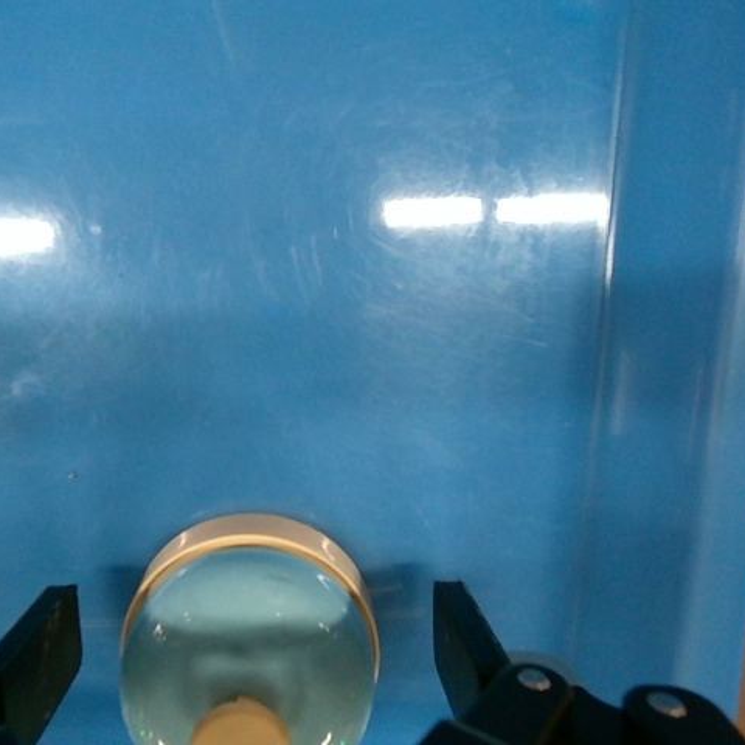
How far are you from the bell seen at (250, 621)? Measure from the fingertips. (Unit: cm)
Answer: 4
